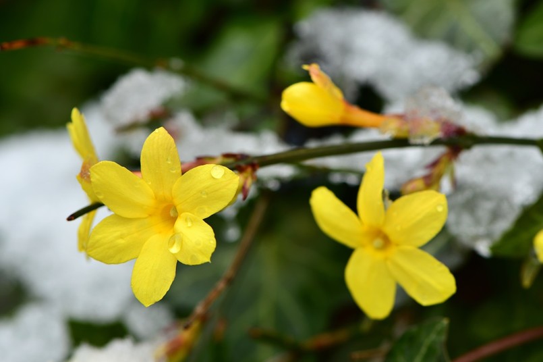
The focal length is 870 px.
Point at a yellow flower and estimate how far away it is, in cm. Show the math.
Position in the image: (157, 214)
Edges: (134, 294), (175, 144)
Apparent size = √((175 − 134)² + (294 − 144)²) = 156 px
True size ≈ 2.1 cm
Distance = focal length × true size / apparent size = 870 × 2.1 / 156 = 11.7 cm
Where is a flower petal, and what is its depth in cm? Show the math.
Position in the image: (372, 193)
Edges: (369, 225), (378, 152)
Apparent size = √((378 − 369)² + (225 − 152)²) = 74 px
True size ≈ 1.0 cm
Distance = focal length × true size / apparent size = 870 × 1.0 / 74 = 11.8 cm
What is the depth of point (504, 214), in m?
0.158
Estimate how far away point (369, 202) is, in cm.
12.3
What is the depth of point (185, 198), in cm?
11.9
